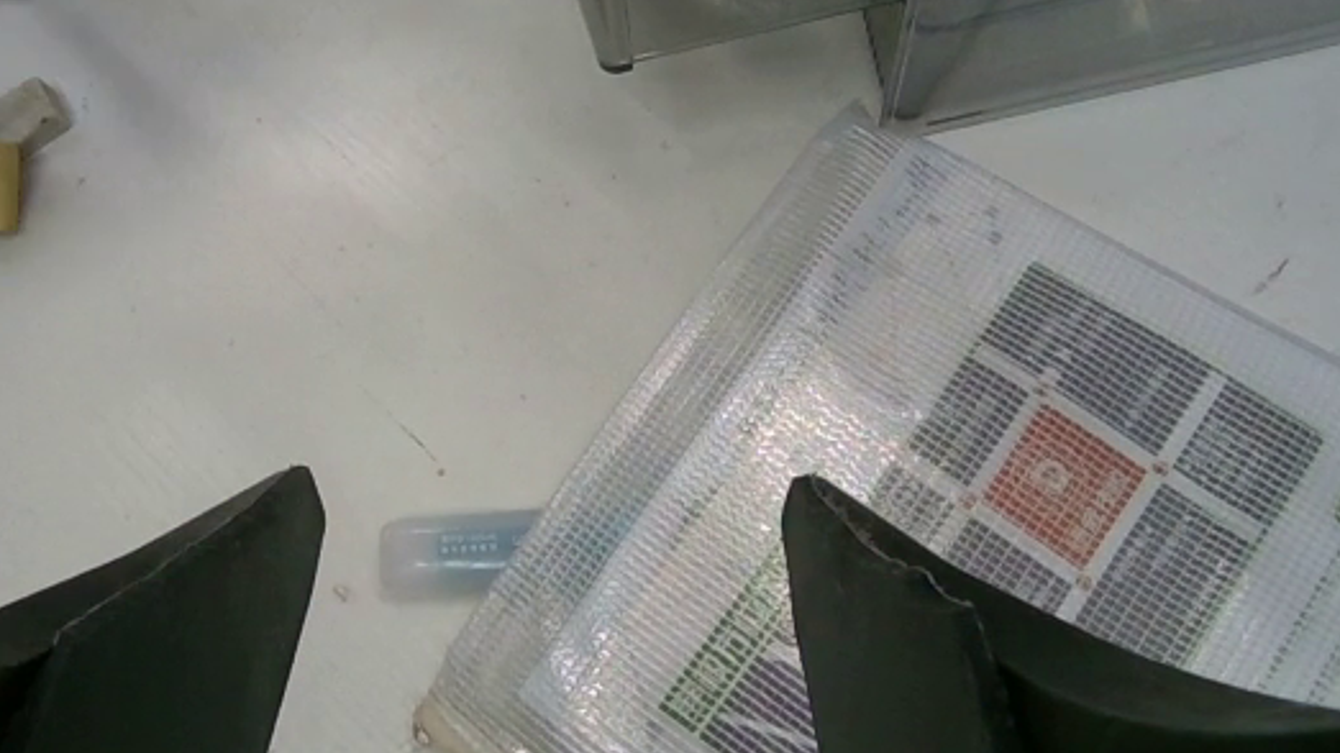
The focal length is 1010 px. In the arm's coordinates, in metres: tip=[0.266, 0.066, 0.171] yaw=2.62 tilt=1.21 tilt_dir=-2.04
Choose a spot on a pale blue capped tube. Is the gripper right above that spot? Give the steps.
Pale blue capped tube: pixel (459, 549)
Spot straight below the gripper: (640, 603)
Offset right in the picture: about -0.057 m
Offset up in the picture: about 0.019 m
Picture right, in the arm's axes = (cos(yaw), sin(yaw)) = (cos(2.62), sin(2.62)) = (-0.867, 0.498)
Picture up, in the arm's axes = (-sin(yaw), cos(yaw)) = (-0.498, -0.867)
Move = offset right * picture right + offset up * picture up = -0.057 * (-0.867, 0.498) + 0.019 * (-0.498, -0.867) = (0.040, -0.045) m
Target = tip + move = (0.266, 0.066) + (0.040, -0.045) = (0.306, 0.021) m
Distance to move = sqrt(0.040^2 + (-0.045)^2) = 0.060 m
Lined up (within 0.02 m)? 0.060 >= 0.02, so no
